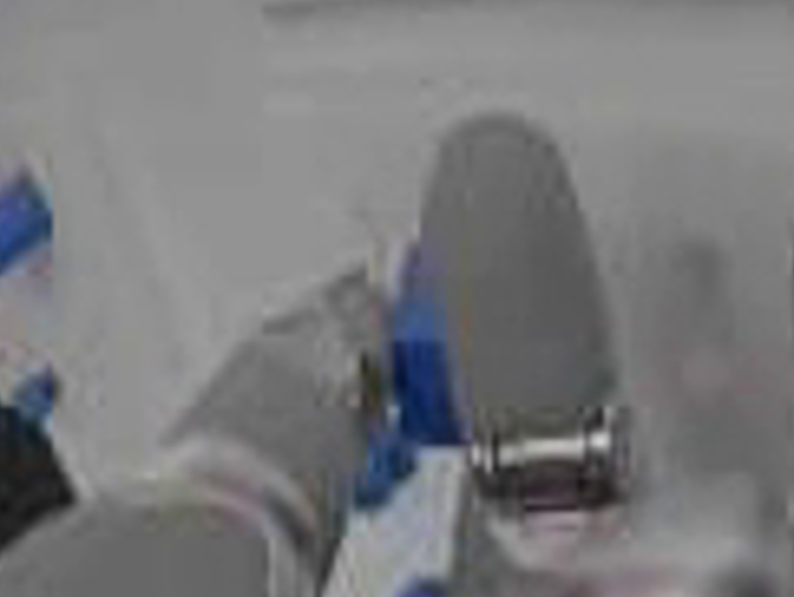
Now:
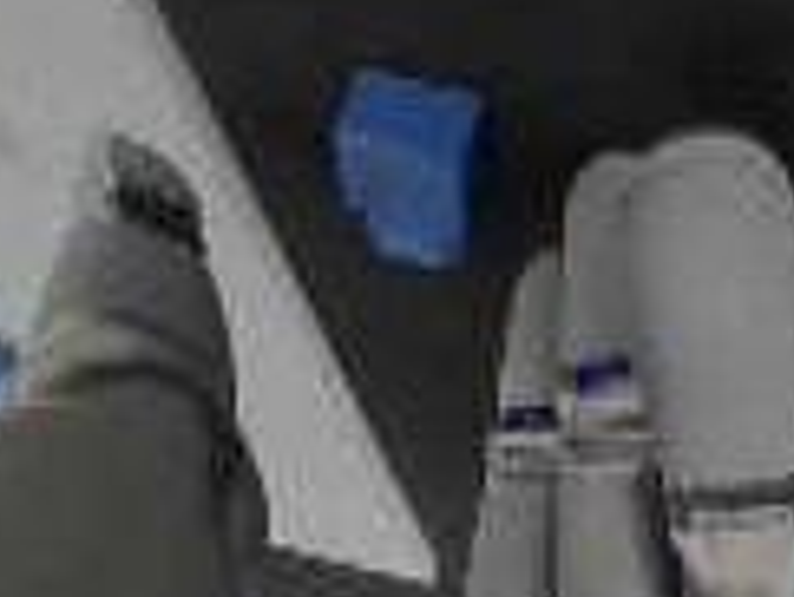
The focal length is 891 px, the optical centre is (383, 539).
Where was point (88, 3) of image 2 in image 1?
out of view
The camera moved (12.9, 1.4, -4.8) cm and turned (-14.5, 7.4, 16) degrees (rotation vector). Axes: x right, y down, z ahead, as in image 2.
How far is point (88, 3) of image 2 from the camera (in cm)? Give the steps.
Match in image 1: out of view, so can't triangulate
Estimated depth ≈ 13.9 cm
